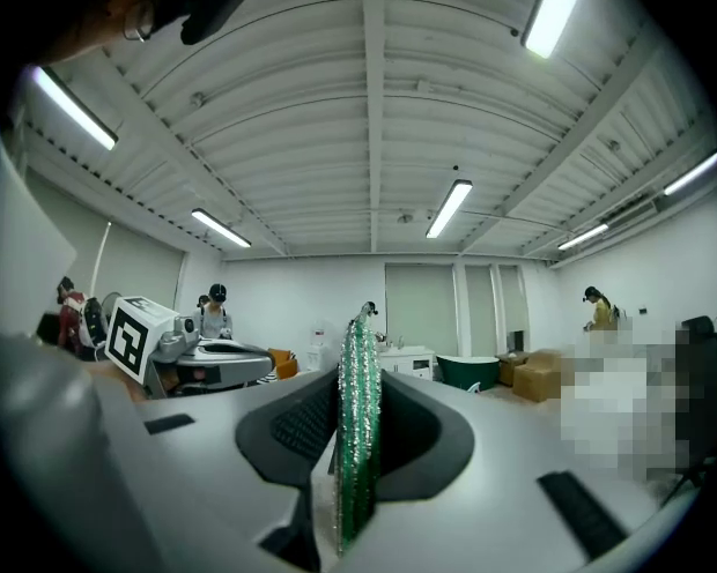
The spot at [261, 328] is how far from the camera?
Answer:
11 ft.
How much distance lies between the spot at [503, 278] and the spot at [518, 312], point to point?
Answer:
Straight line: 3 ft.
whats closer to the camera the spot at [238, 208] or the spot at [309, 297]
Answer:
the spot at [238, 208]
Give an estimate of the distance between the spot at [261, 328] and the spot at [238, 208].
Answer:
8 ft or so.
